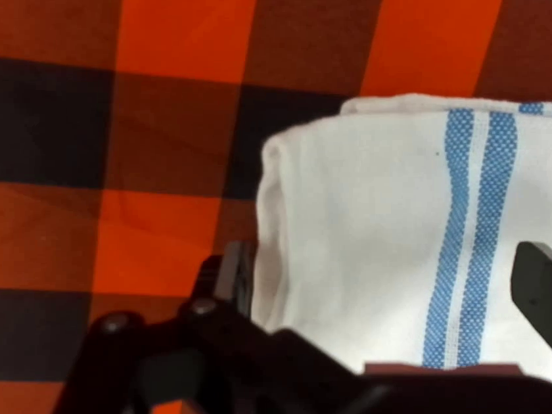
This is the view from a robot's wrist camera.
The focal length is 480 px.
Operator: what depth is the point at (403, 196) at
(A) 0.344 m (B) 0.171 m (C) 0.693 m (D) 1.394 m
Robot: B
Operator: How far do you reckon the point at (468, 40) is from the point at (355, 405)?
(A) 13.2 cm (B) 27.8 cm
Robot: A
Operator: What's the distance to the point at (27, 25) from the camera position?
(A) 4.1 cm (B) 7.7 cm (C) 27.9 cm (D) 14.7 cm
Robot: D
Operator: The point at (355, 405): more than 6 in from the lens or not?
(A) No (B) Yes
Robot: A
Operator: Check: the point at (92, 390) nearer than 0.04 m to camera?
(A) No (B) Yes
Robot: A
